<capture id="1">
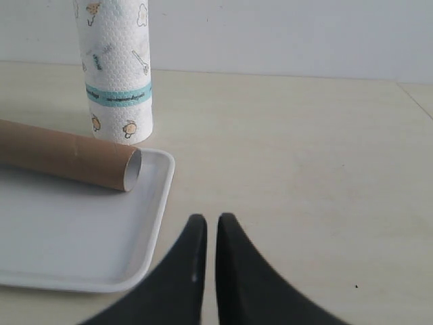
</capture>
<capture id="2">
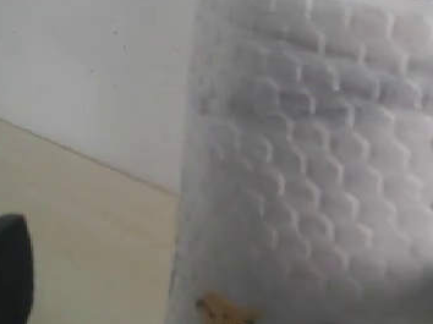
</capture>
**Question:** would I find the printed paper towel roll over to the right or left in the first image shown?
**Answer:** left

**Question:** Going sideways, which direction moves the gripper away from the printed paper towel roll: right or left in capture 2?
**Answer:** left

